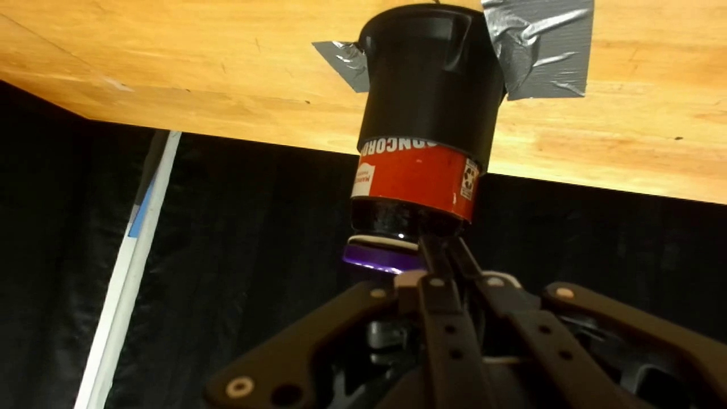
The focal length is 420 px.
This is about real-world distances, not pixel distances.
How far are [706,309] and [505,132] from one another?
1.677ft

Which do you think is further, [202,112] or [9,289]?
[9,289]

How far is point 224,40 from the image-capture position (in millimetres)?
305

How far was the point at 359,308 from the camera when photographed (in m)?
0.112

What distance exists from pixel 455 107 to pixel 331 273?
0.588 meters

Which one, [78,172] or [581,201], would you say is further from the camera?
[78,172]

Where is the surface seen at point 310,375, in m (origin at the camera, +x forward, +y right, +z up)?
(0.093, -0.012, -0.038)

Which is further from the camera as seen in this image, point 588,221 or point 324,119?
point 588,221

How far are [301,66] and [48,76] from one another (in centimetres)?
36.4

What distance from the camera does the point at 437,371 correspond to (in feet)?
0.266

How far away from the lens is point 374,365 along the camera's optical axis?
0.122m

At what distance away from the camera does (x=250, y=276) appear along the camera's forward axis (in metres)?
0.808

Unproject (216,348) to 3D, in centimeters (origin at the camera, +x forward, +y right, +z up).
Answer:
(79.5, -28.5, -27.0)

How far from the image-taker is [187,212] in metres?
0.876

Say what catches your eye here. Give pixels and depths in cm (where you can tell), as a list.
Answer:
- thin beige band [383, 241]
- black holder [431, 86]: 22.3 cm

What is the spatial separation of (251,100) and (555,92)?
282mm

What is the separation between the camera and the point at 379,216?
0.225 meters

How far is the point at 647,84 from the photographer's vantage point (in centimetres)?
24.5
